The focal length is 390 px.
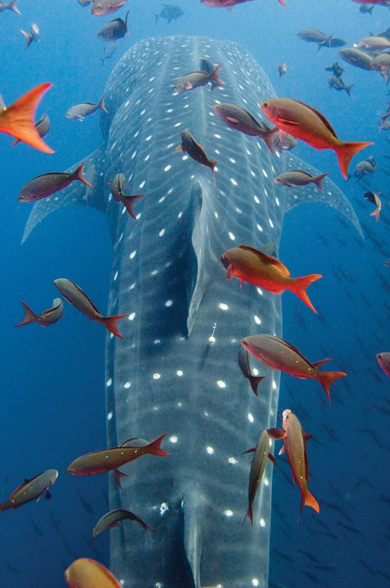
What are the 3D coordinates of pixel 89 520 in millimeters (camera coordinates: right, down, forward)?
(-2240, 4838, 8355)

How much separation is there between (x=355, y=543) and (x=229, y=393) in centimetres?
618

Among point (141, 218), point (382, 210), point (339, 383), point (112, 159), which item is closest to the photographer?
point (141, 218)

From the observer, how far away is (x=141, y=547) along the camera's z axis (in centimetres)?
245

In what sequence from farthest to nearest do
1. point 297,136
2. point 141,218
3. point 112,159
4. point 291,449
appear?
point 112,159 > point 141,218 > point 297,136 > point 291,449

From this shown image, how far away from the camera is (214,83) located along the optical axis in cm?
451

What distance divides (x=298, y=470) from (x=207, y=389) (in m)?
1.14

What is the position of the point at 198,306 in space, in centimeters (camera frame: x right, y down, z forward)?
(3, 11, 333)

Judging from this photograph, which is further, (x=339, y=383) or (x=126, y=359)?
(x=339, y=383)

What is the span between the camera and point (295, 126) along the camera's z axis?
7.47ft

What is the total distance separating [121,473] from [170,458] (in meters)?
0.36

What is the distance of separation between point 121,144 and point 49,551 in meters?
8.66

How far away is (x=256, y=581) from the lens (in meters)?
2.51

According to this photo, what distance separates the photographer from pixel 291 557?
6.01 metres

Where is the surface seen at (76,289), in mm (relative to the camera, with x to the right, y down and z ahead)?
(-843, -29, 2775)

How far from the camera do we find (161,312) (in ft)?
11.2

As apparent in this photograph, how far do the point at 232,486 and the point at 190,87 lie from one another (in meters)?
3.98

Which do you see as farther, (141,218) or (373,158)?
(373,158)

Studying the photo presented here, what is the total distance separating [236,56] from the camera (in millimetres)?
8311

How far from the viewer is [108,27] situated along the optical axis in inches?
210

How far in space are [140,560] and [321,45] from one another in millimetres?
10083

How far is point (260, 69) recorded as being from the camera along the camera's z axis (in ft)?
30.0

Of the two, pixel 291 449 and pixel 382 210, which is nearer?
pixel 291 449
